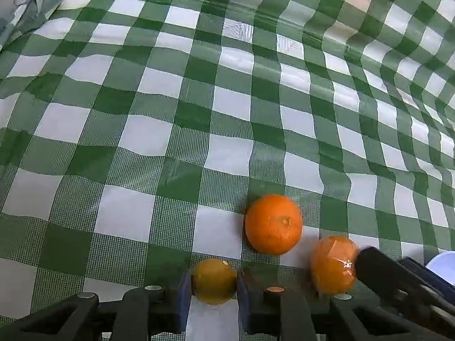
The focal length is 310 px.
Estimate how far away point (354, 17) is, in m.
0.301
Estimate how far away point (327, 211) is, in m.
0.231
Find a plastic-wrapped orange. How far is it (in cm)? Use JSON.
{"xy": [332, 264], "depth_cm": 19.0}
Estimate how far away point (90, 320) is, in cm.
8.1
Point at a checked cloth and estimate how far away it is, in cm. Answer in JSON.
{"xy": [182, 109], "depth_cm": 22.9}
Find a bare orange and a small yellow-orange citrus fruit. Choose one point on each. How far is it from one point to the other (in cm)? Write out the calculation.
Bare orange: pixel (273, 224), depth ~ 18.6 cm
Small yellow-orange citrus fruit: pixel (214, 281), depth ~ 14.0 cm
Offset across the image ~ 4.2 cm
Depth offset = 18.6 - 14.0 = 4.6 cm
Straight-line distance = sqrt(offset across the image**2 + depth offset**2) = sqrt(4.2**2 + 4.6**2) = 6.2 cm
